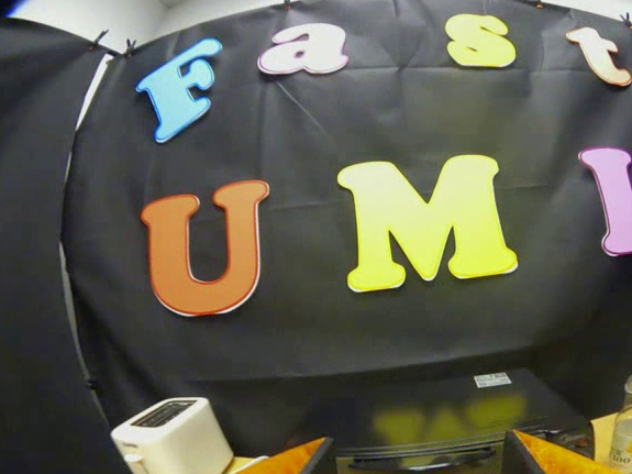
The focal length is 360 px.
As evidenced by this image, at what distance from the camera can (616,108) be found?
23.49 inches

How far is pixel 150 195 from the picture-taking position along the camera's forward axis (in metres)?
0.775

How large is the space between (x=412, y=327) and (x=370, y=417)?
0.956 ft

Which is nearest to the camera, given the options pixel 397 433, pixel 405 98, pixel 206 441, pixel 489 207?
pixel 397 433

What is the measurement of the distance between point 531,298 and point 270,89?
783 mm

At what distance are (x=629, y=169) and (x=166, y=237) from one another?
3.500 ft

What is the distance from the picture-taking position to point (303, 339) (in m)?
0.638

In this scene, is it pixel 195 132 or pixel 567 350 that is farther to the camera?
pixel 195 132

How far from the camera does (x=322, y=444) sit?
0.126 m

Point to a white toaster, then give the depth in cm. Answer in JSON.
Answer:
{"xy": [173, 443], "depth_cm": 42.2}

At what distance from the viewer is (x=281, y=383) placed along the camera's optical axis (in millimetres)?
627

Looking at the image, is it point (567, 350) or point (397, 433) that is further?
point (567, 350)

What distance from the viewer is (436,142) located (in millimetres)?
687

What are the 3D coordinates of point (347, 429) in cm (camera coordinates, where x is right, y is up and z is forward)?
(2.2, -22.7, 31.9)

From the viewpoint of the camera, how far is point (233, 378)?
64.7cm

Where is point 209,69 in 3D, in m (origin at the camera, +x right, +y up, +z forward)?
(-0.324, 0.514, 0.828)

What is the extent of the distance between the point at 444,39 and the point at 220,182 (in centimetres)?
67.3

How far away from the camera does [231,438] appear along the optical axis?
0.623 metres

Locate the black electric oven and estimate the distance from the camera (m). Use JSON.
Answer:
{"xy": [425, 460], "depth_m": 0.233}
